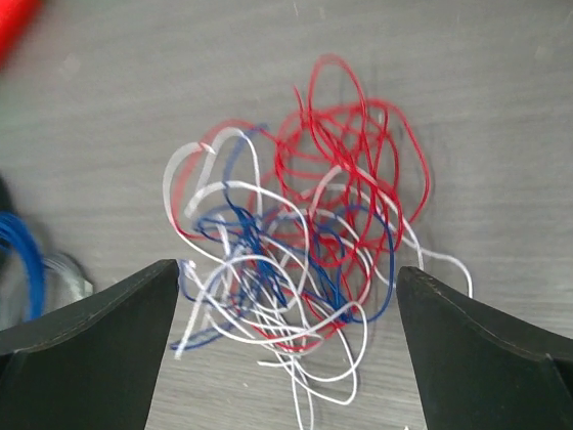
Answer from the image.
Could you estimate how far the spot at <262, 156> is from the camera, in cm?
29.2
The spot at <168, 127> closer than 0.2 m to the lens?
No.
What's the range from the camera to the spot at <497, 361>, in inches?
2.9
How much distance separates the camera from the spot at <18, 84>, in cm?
42.1
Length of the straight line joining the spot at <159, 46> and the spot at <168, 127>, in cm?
7.4
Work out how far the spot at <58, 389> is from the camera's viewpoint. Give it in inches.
2.9
